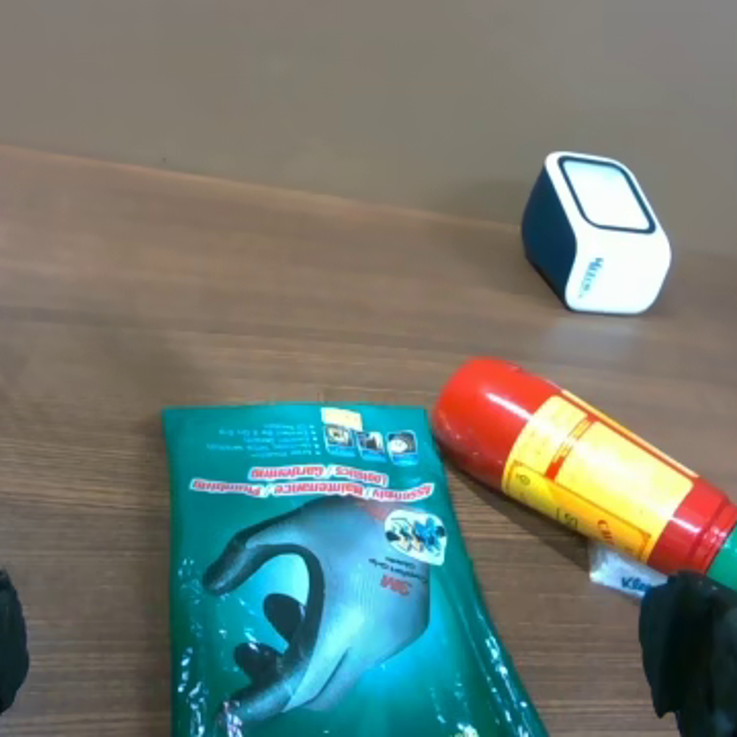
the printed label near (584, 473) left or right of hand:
right
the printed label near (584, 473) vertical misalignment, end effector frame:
down by 10.0 centimeters
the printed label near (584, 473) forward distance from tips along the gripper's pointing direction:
17.6 centimeters
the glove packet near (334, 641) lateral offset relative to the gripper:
left by 0.4 centimeters
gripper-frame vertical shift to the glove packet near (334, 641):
down by 12.4 centimeters
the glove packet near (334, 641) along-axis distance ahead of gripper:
10.4 centimeters
